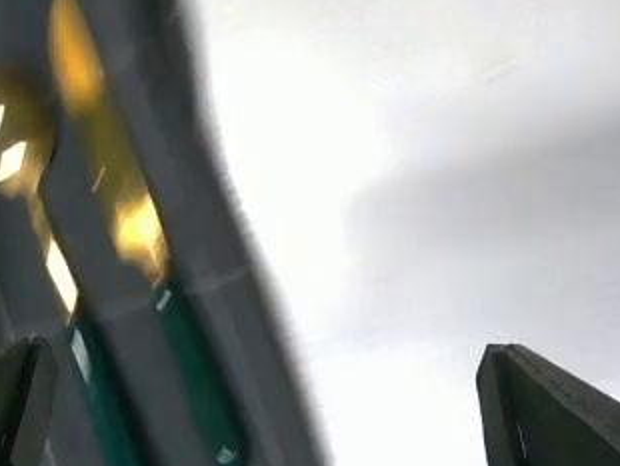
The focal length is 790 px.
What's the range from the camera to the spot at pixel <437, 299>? 284 millimeters
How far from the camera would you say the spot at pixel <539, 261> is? 276 millimeters
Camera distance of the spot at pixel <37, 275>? 309 millimeters
